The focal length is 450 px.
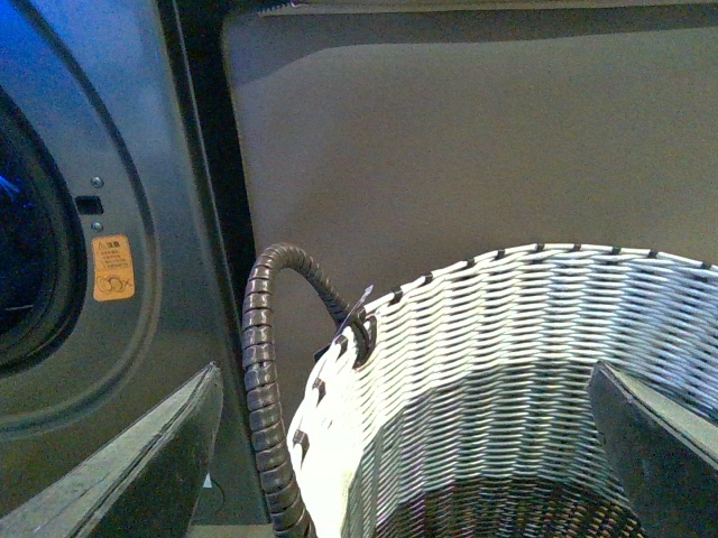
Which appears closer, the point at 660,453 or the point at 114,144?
the point at 660,453

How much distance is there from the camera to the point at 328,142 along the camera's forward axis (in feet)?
1.088

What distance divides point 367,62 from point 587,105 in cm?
15.8

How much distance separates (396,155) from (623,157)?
170 millimetres

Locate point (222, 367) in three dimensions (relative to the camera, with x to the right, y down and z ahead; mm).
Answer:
(-130, 88, 424)

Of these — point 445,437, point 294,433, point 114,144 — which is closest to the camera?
point 294,433

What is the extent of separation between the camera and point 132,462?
0.068 m

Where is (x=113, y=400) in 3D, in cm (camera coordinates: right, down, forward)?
(-25.0, 12.9, 45.1)

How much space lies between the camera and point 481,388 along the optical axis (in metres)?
0.409

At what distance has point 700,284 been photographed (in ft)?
1.174

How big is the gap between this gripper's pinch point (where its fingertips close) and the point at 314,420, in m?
0.127

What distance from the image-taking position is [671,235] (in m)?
0.365

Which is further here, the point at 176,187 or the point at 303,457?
the point at 176,187

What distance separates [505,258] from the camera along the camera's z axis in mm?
361

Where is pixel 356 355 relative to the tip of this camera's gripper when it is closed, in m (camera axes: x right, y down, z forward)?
(-0.010, 0.028, 0.174)

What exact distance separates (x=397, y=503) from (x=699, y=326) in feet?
0.993

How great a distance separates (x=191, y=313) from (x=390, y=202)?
0.201m

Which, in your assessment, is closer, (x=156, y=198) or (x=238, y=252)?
(x=156, y=198)

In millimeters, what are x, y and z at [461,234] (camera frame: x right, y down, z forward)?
(84, -33, 368)

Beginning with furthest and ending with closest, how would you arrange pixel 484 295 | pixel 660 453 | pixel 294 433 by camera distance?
pixel 484 295 → pixel 294 433 → pixel 660 453

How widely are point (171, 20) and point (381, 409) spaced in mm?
306

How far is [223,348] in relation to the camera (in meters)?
0.413

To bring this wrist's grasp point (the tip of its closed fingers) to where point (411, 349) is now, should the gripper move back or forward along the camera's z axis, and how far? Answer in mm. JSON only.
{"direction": "forward", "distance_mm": 239}

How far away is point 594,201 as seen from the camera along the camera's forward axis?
1.151ft

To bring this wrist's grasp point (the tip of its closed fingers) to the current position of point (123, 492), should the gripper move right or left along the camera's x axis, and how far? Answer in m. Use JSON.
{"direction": "left", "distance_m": 0.042}

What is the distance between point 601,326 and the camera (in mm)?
398

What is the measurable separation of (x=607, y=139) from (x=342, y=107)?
0.195 m
